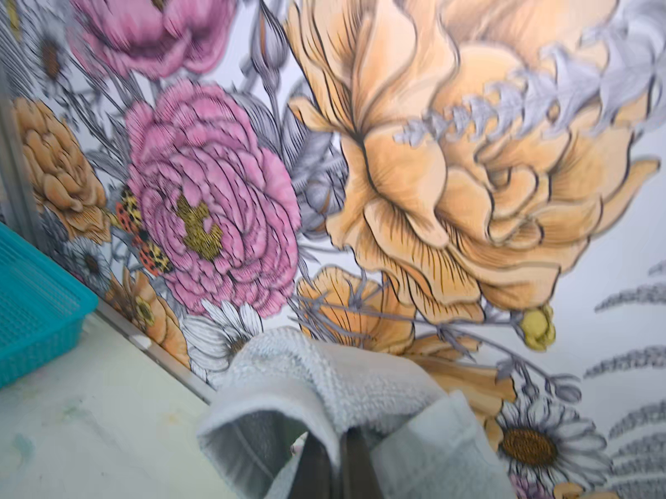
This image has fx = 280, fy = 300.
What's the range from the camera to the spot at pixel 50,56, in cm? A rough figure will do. 45
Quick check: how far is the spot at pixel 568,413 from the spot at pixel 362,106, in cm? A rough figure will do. 35
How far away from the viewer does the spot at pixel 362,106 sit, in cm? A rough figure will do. 28
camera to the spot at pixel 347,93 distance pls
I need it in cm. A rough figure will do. 28
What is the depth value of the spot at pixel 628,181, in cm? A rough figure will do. 21
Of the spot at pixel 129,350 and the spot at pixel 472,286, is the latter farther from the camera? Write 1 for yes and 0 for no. 0
